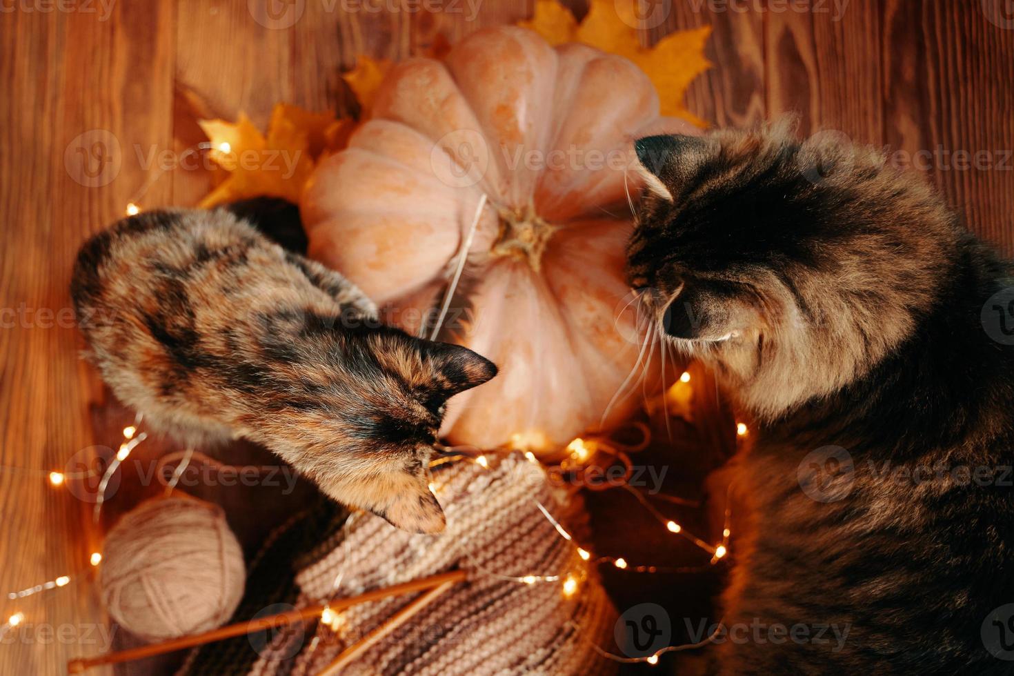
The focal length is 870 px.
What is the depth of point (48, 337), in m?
0.696
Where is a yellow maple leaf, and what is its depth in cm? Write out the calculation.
Position in the image: (271, 152)
Edge pixels: (200, 203), (350, 122)
Apparent size = sqrt((350 - 200)^2 + (203 - 122)^2) = 170 px
Physical size ≈ 13.8 cm
Distance = focal length * physical size / apparent size = 870 * 13.8 / 170 = 70.6 cm
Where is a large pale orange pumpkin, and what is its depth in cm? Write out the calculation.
Position in the image: (520, 231)
Edge pixels: (465, 40), (548, 450)
Apparent size = sqrt((548 - 465)^2 + (450 - 40)^2) = 418 px
Physical size ≈ 28.2 cm
Distance = focal length * physical size / apparent size = 870 * 28.2 / 418 = 58.7 cm
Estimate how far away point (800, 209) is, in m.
0.482
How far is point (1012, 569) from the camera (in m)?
0.451
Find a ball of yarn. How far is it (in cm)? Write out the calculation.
Position in the image: (172, 568)
Edge pixels: (110, 613), (228, 528)
Apparent size = sqrt((228 - 110)^2 + (613 - 528)^2) = 145 px
Physical size ≈ 9.8 cm
Distance = focal length * physical size / apparent size = 870 * 9.8 / 145 = 58.8 cm
